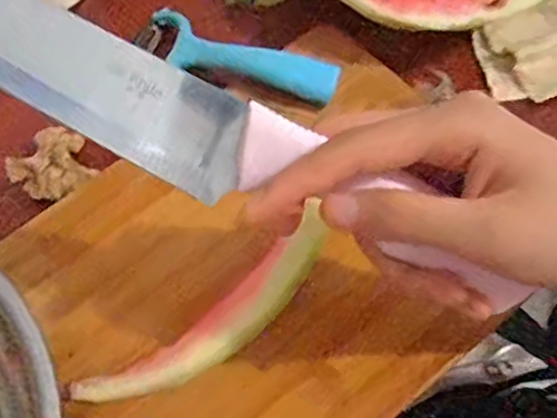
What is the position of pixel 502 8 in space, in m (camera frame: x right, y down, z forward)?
(0.128, -0.117, 0.406)

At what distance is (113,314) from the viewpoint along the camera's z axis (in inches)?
13.30

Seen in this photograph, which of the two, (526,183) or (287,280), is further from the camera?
(287,280)

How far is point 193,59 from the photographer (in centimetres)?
41.0

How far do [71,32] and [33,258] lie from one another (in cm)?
17.0

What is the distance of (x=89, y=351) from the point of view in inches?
12.93

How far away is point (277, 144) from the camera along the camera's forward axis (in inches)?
9.55

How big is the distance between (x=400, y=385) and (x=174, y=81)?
0.598 feet

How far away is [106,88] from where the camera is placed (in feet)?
0.778

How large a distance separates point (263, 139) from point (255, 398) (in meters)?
0.150

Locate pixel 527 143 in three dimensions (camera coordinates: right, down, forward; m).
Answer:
(0.082, -0.022, 0.233)

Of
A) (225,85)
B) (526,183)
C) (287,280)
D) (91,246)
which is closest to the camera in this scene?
(526,183)

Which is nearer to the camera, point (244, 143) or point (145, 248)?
point (244, 143)

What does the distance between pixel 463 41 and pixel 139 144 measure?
277 mm

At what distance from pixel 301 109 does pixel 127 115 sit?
17.9 centimetres

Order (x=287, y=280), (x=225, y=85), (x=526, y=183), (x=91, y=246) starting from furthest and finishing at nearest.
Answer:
(x=225, y=85) > (x=91, y=246) > (x=287, y=280) > (x=526, y=183)

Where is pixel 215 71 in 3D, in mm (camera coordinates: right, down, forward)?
(-41, -86, 409)

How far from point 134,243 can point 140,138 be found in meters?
0.124

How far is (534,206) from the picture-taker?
22.6 cm

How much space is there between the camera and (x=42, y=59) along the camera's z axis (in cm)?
23.2

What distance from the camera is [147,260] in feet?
1.138

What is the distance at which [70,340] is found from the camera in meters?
0.333
